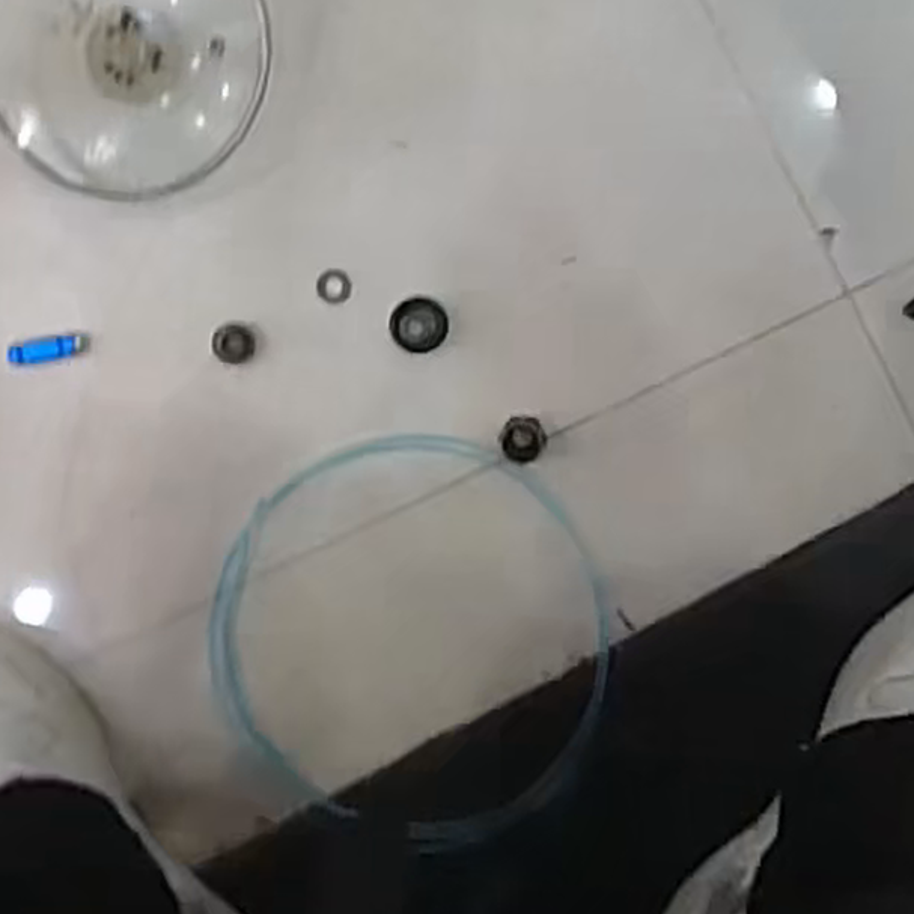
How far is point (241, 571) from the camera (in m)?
0.590
